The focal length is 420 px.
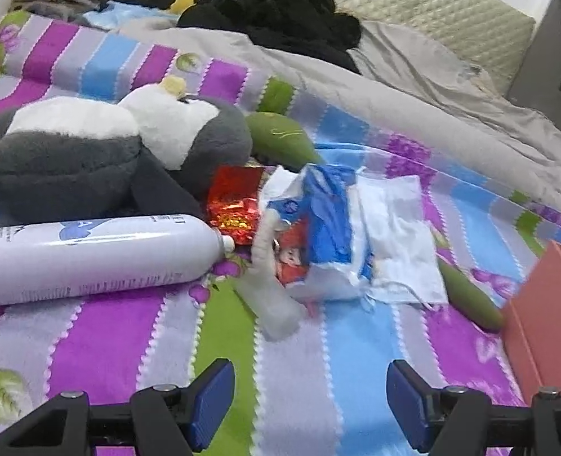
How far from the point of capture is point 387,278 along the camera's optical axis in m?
0.42

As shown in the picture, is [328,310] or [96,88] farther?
[96,88]

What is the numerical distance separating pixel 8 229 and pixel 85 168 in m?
0.08

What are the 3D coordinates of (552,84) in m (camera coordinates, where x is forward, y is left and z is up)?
(1.839, -1.438, 0.821)

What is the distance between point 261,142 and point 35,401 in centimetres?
43.9

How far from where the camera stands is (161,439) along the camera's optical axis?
0.07 meters

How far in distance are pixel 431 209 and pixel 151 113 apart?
40.5 centimetres

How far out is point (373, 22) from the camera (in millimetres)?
1103

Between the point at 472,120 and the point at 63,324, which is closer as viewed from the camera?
the point at 63,324

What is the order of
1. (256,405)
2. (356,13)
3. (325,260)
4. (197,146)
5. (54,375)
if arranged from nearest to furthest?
1. (54,375)
2. (256,405)
3. (325,260)
4. (197,146)
5. (356,13)

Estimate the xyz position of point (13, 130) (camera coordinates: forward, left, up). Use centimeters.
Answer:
(31.6, 23.8, 9.2)

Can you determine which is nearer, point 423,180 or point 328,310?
point 328,310

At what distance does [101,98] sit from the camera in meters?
0.61

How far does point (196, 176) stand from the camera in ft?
1.33

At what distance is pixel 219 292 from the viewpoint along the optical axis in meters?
0.36

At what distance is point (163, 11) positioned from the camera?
1.45 m

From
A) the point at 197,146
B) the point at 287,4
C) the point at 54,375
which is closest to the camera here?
the point at 54,375

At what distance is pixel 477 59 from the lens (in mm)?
1769

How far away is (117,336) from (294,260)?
165mm

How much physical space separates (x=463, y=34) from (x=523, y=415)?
6.746 ft

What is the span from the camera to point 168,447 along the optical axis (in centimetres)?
7.1

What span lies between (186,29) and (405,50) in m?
0.61

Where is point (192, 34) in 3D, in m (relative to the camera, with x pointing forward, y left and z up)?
(0.695, 0.161, 0.351)
